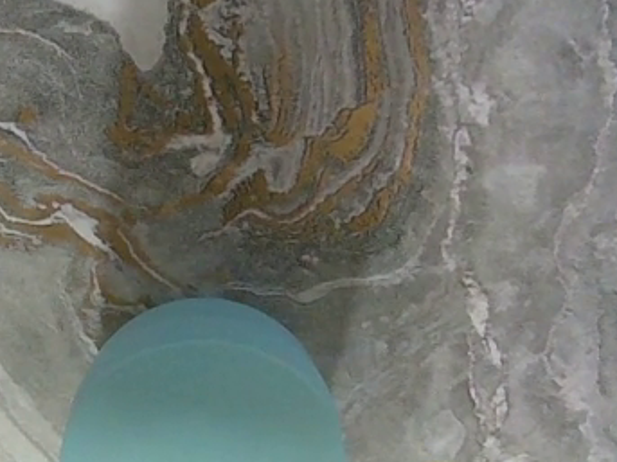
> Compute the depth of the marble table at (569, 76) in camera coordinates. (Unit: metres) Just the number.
0.113
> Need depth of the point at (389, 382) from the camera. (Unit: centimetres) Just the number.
12.2
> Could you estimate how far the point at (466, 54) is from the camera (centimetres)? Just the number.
11.0
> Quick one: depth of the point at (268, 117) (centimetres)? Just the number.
10.8
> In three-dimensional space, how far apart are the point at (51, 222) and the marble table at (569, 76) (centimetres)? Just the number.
8.3
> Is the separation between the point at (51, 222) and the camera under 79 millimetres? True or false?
False
